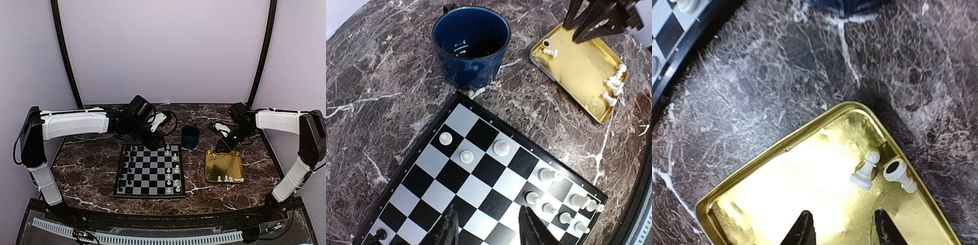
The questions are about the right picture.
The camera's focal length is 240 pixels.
How much do the fingers need to go left or right to get in line with the gold tray at (794, 189)? A rough figure will do. Reply in plain English.
3 centimetres left to line up with the gold tray at (794, 189).
Is the white pawn at (866, 171) sitting left or right of the fingertips? Reply in plain English.
I'm going with right.
What's the approach-axis offset to the white pawn at (866, 171) from the fingertips? A rough figure will do. Reply in plain English.
The white pawn at (866, 171): 5 centimetres.
what is distance of the gold tray at (794, 189) to the camera
A rough figure will do. Reply in plain English.
Estimated at 16 centimetres.
